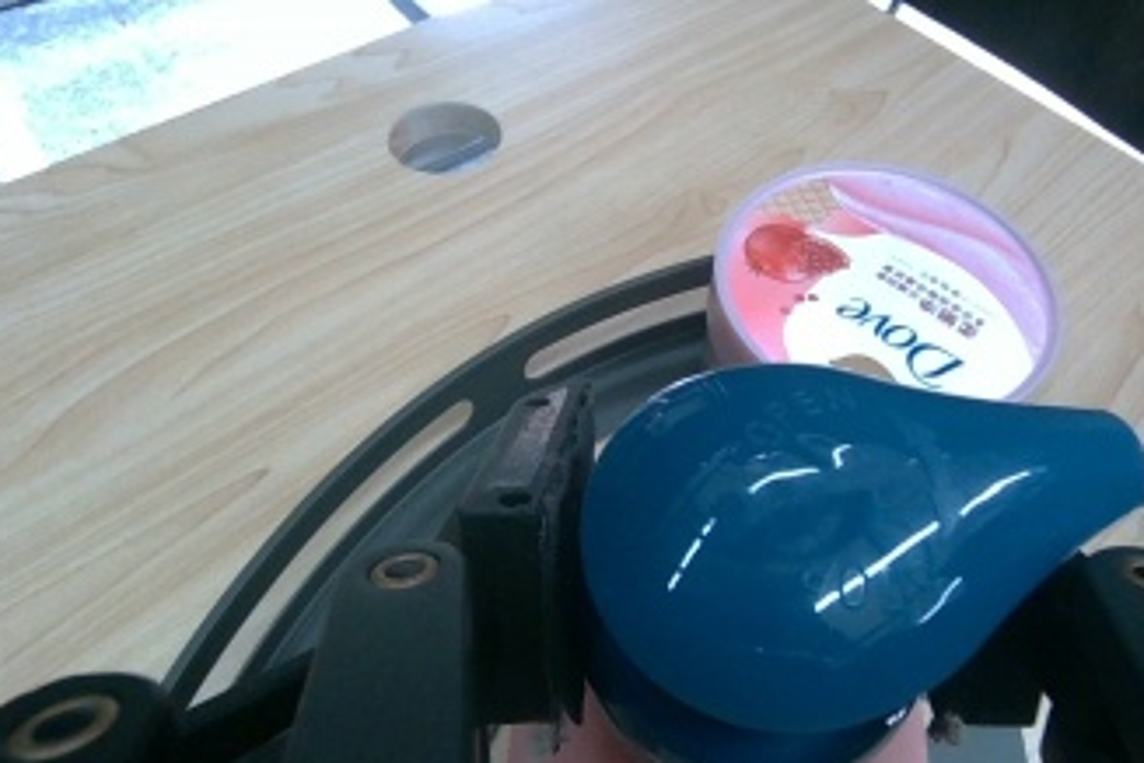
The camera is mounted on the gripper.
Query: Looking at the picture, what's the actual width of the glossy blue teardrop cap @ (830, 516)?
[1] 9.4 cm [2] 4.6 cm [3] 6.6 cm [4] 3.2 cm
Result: [2] 4.6 cm
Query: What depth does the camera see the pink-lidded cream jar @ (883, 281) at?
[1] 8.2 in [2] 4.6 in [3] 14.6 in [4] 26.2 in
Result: [1] 8.2 in
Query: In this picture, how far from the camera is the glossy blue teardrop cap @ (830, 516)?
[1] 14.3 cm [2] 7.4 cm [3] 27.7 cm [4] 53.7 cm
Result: [2] 7.4 cm
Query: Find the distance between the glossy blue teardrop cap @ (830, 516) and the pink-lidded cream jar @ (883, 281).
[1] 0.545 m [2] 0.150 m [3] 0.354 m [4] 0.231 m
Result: [2] 0.150 m
